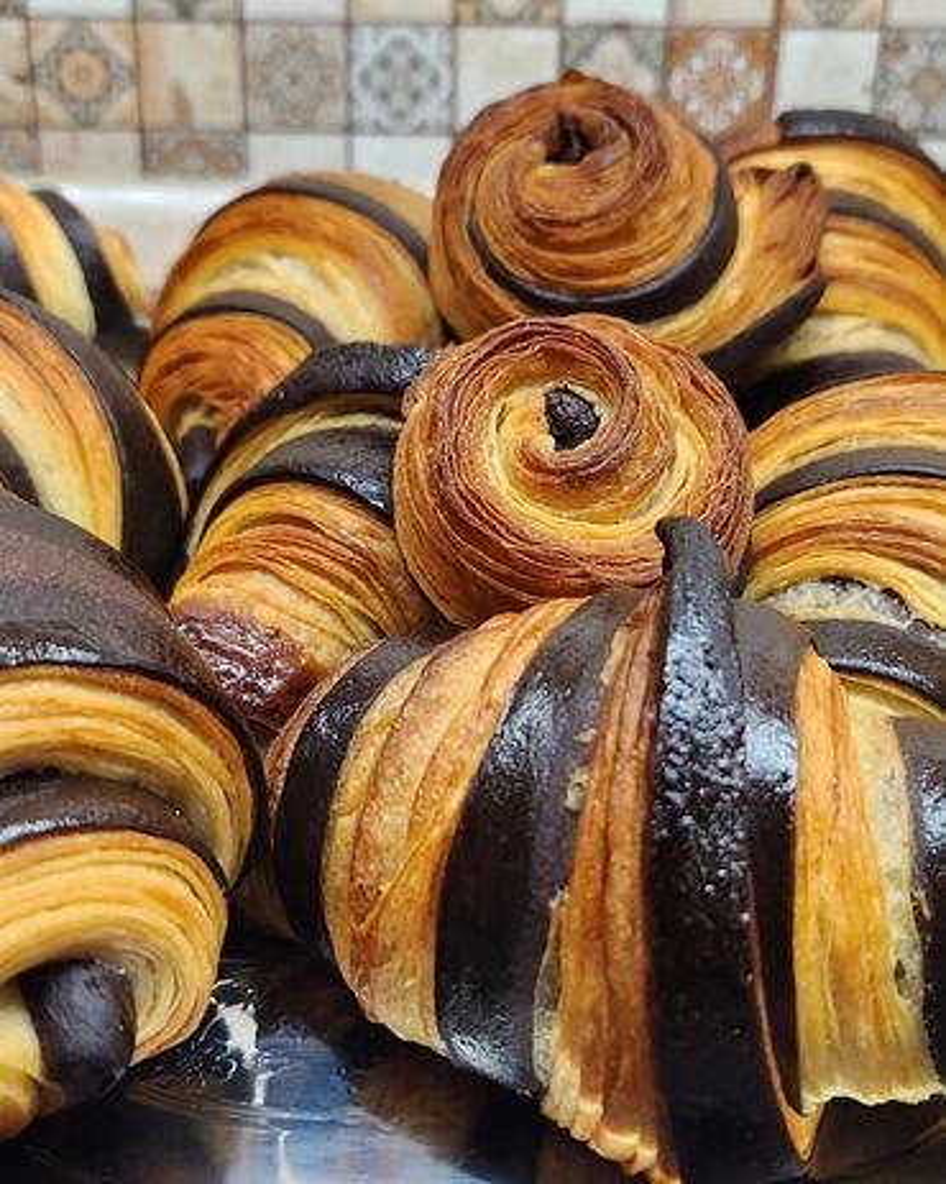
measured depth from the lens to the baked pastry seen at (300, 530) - 51 centimeters
